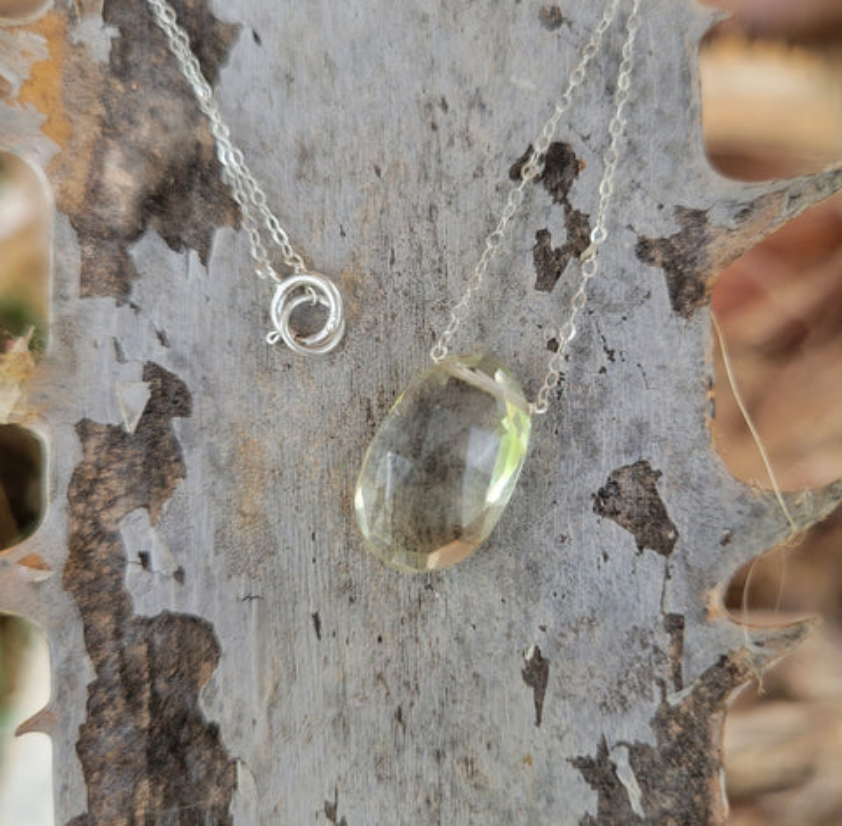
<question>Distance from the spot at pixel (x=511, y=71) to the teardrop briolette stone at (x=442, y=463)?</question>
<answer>1.1 in.</answer>
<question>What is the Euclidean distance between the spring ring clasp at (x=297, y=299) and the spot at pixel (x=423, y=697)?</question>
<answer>1.2 in.</answer>
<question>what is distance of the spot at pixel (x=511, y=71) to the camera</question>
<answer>3.2 in.</answer>
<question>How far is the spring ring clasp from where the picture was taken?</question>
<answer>3.1 in.</answer>
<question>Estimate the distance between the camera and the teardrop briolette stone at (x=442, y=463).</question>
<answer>3.1 in.</answer>
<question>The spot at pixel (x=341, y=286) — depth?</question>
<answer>3.2 in.</answer>
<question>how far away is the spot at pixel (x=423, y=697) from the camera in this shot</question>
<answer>3.1 in.</answer>
